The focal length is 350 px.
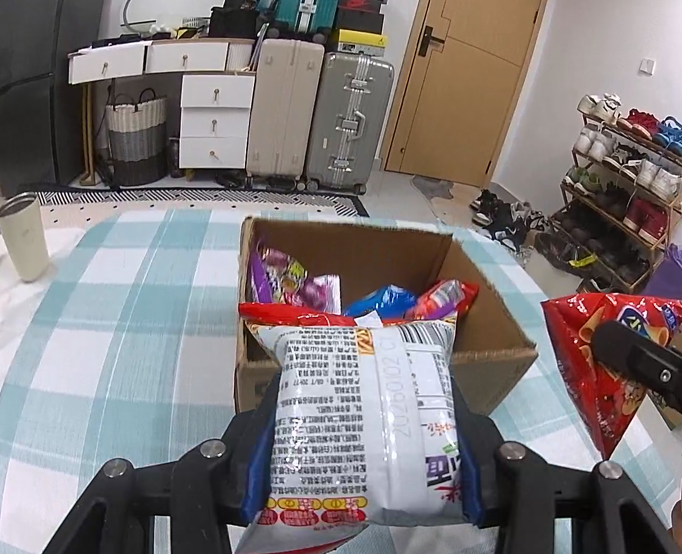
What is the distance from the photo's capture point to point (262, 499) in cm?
7.0

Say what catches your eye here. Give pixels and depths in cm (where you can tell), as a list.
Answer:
- red bag (597, 368)
- silver-and-red snack bag (365, 419): 8.7 cm
- shoe rack (630, 189): 158.5 cm
- beige tumbler (26, 239)
- open cardboard box (491, 347)
- teal-and-white checked cloth (111, 335): 34.3 cm

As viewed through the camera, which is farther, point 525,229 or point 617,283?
point 525,229

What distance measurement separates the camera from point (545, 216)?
2.694 m

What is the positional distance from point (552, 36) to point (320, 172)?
293.4cm

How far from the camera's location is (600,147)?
165.6cm

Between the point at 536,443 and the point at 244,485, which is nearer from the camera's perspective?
the point at 244,485

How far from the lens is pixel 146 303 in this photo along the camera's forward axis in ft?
1.309

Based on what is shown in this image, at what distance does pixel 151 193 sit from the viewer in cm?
199.3

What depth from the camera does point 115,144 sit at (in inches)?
72.83

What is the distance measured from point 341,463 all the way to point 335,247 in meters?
0.317

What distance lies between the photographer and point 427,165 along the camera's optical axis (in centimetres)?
329.0

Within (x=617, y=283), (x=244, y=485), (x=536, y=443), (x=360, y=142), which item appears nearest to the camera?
(x=244, y=485)

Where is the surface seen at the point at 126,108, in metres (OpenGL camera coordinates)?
(-1.400, 1.096, -1.709)

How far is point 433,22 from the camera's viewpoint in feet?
8.019

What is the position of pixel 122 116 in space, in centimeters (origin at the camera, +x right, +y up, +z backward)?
(-143.3, 105.5, -173.3)

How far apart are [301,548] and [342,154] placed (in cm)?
241.6

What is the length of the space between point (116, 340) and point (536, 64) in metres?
4.082
